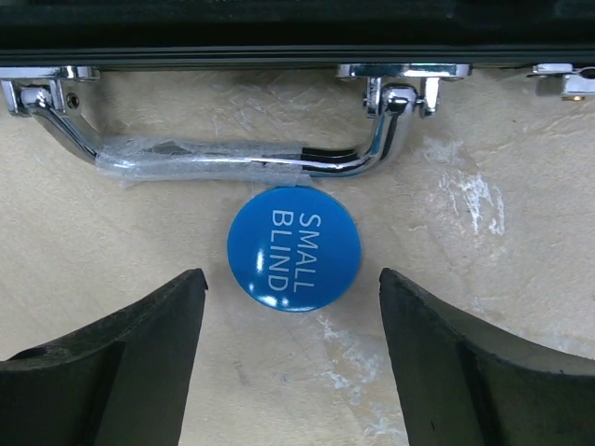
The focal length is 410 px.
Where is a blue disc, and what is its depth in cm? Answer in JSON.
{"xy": [293, 243], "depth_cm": 15.0}
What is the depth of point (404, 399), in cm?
11.7
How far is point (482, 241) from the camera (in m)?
0.15
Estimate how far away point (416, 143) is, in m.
0.14
